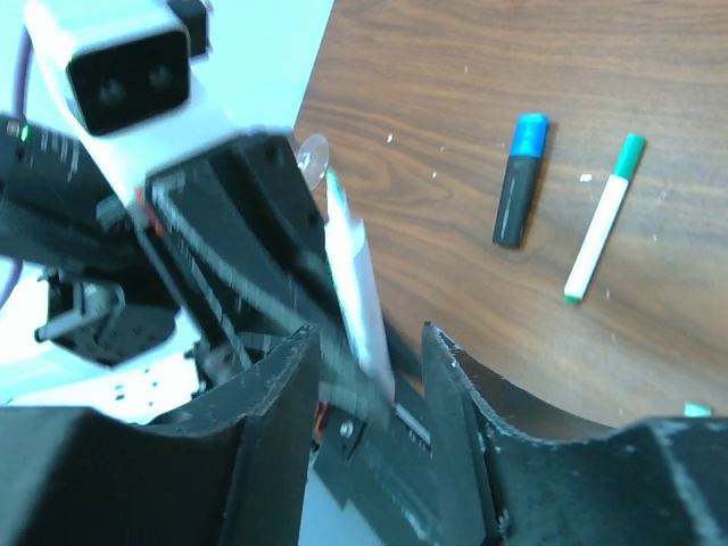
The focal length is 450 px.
Is the left half of the image free of the green cap located at 633,148?
yes
Which way should the camera pan to bring the green cap located at 633,148 to the middle of the frame: left or right?
right
